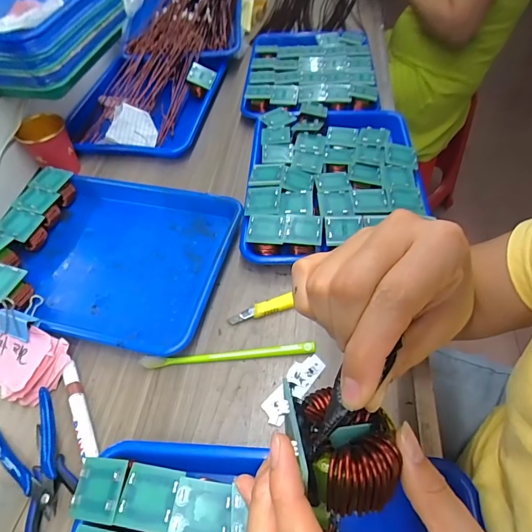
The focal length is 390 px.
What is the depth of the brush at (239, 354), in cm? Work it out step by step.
Edge pixels: (140, 363), (316, 347)
Physical span parallel to the image plane ≈ 19.3 cm
Apparent span = √((316 − 140)² + (363 − 347)²) = 177 px
Depth = focal length × physical span ÷ apparent span = 390 × 19.3 ÷ 177 = 42.5 cm
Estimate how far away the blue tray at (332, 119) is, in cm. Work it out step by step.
Edge pixels: (248, 174), (419, 174)
Physical span parallel to the image plane ≈ 24.7 cm
Apparent span = 419 − 248 = 171 px
Depth = focal length × physical span ÷ apparent span = 390 × 24.7 ÷ 171 = 56.3 cm
